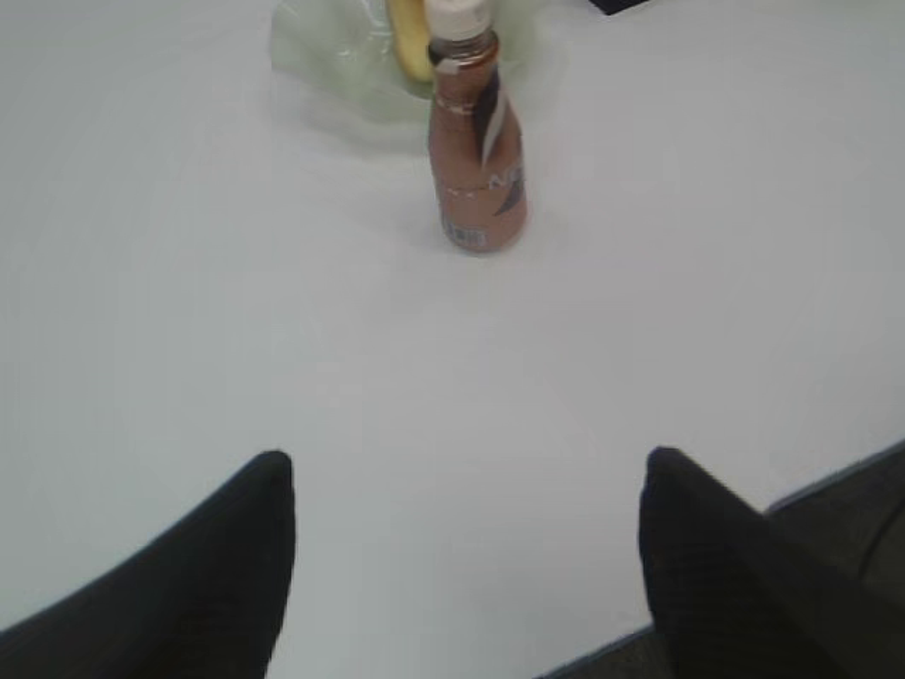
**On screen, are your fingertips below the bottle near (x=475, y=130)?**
yes

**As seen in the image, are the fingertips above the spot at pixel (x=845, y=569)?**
yes

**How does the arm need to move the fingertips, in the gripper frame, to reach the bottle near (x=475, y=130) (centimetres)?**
0.8 centimeters right, 3.0 centimeters up, 30.2 centimeters forward

